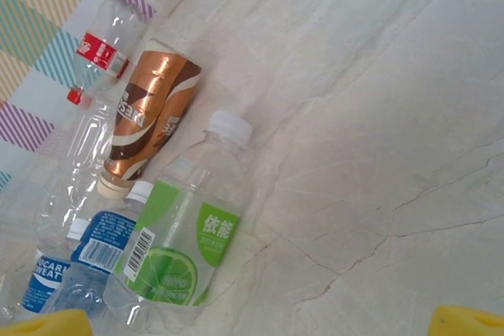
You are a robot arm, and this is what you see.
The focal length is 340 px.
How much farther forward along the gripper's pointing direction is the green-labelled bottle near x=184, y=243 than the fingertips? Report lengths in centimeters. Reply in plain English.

Counting only the direction the gripper points, the green-labelled bottle near x=184, y=243 is ahead of the jaw tips by 11.7cm.

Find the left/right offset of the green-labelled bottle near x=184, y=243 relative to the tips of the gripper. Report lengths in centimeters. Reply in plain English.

The left-right offset of the green-labelled bottle near x=184, y=243 with respect to the end effector is 4.7cm left.

